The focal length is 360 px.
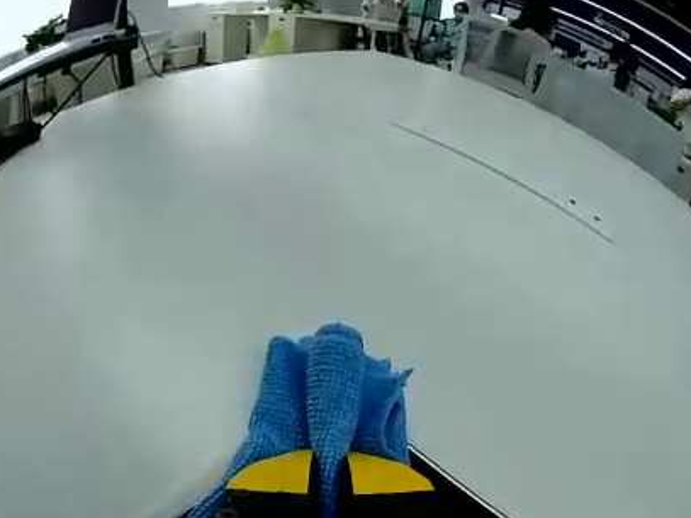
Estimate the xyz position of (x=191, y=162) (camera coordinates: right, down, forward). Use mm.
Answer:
(-135, -89, 290)

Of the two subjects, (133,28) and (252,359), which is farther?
(133,28)

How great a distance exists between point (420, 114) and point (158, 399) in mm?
478

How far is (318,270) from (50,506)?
184 millimetres

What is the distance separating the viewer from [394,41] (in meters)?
3.633

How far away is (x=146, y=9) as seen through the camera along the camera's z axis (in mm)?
3097

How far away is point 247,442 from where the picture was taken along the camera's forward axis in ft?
0.364

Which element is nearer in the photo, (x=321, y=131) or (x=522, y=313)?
(x=522, y=313)

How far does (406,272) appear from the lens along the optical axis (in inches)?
8.42

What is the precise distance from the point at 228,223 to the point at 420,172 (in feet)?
0.607

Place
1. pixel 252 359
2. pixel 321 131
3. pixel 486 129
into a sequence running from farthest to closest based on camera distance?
pixel 486 129
pixel 321 131
pixel 252 359

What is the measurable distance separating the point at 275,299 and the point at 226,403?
2.47 inches

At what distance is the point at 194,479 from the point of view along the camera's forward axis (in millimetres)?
107

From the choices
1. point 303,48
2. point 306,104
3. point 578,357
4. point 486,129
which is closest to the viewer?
point 578,357

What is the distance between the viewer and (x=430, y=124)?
0.448m

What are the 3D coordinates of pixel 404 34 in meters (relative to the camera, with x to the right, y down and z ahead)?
(0.729, -2.579, 3.503)

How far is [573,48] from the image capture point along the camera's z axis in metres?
3.973

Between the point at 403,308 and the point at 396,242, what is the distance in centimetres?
5.8

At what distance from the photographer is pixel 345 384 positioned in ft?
0.375

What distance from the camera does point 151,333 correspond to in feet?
0.506

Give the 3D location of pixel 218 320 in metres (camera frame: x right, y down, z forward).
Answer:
(-0.063, 0.030, 0.167)

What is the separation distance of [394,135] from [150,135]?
273 millimetres

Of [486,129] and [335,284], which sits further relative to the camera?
[486,129]
